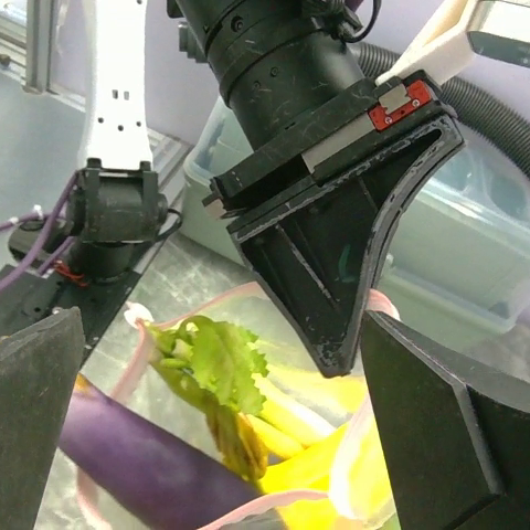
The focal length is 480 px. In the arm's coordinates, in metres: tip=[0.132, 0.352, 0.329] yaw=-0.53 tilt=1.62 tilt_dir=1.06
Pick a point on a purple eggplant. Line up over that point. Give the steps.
Purple eggplant: at (161, 477)
Going straight down, the gripper lands at: (157, 437)
Gap right in the image ≈ 0.004 m
Gap up in the image ≈ -0.015 m
Image right, in the arm's axes = (cos(yaw), sin(yaw)) = (cos(-0.53), sin(-0.53)) = (0.863, -0.506)
Image up, in the arm's axes = (-sin(yaw), cos(yaw)) = (0.506, 0.863)
Move = gap right · image right + gap up · image up = 0.004 · (0.863, -0.506) + (-0.015) · (0.506, 0.863) = (-0.004, -0.015) m
Goal = tip + move = (0.132, 0.352) + (-0.004, -0.015) = (0.128, 0.337) m
Distance to move = √((-0.004)² + (-0.015)²) = 0.016 m
Lined up before moving (within 0.02 m)? 0.016 < 0.02, so yes
